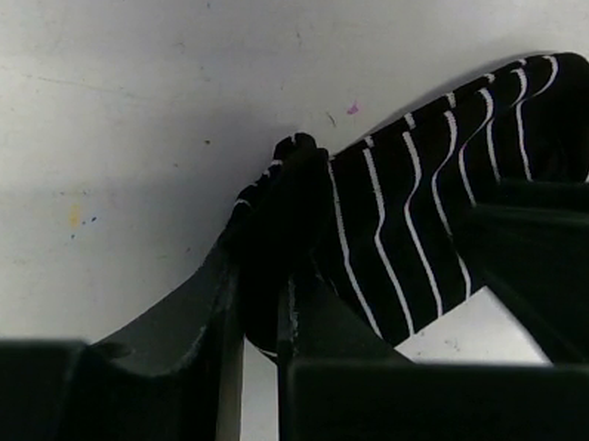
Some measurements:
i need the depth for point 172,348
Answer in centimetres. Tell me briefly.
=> 7.7 centimeters, roughly.
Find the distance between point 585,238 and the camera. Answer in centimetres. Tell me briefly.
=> I'd estimate 12.5 centimeters.
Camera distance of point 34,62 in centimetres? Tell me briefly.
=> Somewhere near 11.6 centimeters.
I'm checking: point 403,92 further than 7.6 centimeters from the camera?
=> Yes
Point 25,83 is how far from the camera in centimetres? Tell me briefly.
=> About 11.6 centimeters.
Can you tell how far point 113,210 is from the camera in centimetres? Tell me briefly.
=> The camera is 13.6 centimeters from point 113,210.
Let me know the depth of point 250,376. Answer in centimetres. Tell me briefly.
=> Somewhere near 11.1 centimeters.
